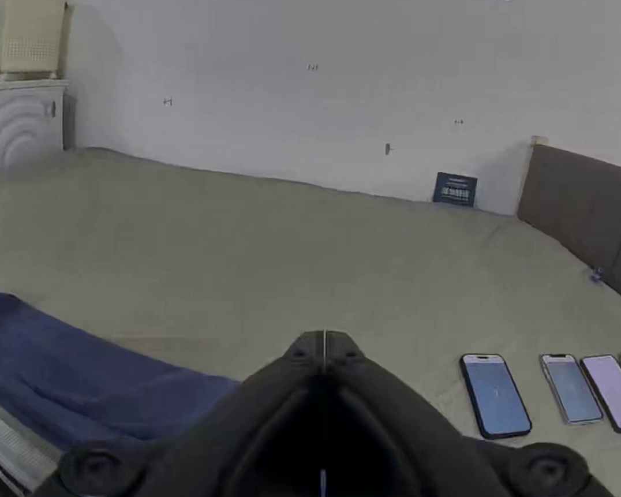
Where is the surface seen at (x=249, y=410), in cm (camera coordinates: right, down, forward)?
(-1.5, 4.0, 7.4)

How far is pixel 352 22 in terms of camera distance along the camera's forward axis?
1.033 metres

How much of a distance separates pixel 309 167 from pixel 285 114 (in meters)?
0.234

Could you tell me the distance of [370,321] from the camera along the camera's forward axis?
51.3cm

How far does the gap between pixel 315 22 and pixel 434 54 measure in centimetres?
48.2

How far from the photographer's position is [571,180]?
2.580 ft

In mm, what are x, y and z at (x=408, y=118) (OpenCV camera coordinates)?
(380, -495, 1160)

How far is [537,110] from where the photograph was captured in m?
1.052

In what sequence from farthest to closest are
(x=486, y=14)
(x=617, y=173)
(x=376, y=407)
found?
(x=486, y=14)
(x=617, y=173)
(x=376, y=407)

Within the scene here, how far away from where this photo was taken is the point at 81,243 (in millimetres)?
584

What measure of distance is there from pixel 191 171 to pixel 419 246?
0.934 metres

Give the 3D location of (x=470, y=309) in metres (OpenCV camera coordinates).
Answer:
(0.288, 0.120, 0.551)

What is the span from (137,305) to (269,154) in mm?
954

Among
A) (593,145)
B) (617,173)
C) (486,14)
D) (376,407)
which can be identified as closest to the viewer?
(376,407)

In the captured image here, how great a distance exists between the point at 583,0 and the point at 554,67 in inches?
15.58

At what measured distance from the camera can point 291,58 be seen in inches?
44.18

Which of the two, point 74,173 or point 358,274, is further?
point 74,173

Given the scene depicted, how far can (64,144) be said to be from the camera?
4.637ft

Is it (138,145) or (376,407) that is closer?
(376,407)

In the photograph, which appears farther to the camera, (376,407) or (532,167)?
(532,167)

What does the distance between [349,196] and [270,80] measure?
0.557 metres

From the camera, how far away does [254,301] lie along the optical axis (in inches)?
20.84

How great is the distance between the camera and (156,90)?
1.241 m
